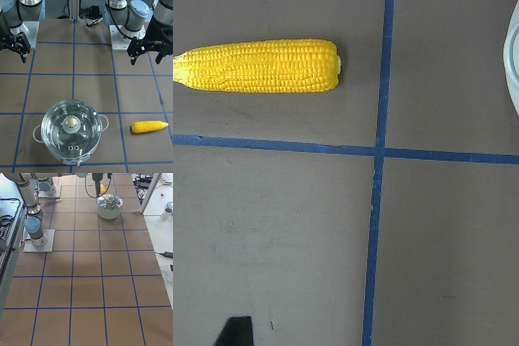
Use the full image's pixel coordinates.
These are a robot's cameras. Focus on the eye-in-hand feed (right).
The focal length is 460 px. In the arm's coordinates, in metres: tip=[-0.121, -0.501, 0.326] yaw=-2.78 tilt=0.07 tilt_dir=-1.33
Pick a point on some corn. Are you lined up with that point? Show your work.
Corn: at (252, 67)
Where the gripper would land: (362, 204)
Gap right in the image: about -0.105 m
Gap up in the image: about 0.138 m
Image right, in the arm's axes = (cos(yaw), sin(yaw)) = (cos(-2.78), sin(-2.78)) = (-0.935, -0.354)
Image up, in the arm's axes = (-sin(yaw), cos(yaw)) = (0.354, -0.935)
Move = gap right * image right + gap up * image up = -0.105 * (-0.935, -0.354) + 0.138 * (0.354, -0.935) = (0.147, -0.092) m
Target = tip + move = (-0.121, -0.501) + (0.147, -0.092) = (0.026, -0.593) m
Distance to move = sqrt(0.147^2 + (-0.092)^2) = 0.173 m
Lined up (within 0.02 m)? 0.173 >= 0.02, so no
